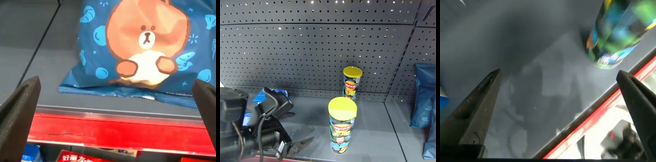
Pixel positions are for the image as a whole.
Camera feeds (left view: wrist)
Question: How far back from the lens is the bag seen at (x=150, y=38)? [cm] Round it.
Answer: 18 centimetres

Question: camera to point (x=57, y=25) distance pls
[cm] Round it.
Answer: 34 centimetres

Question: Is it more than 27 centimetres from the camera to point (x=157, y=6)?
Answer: no

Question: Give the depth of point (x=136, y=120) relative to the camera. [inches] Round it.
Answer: 8 inches

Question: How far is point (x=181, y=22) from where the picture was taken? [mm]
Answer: 177 millimetres

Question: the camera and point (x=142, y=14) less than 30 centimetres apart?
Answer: yes

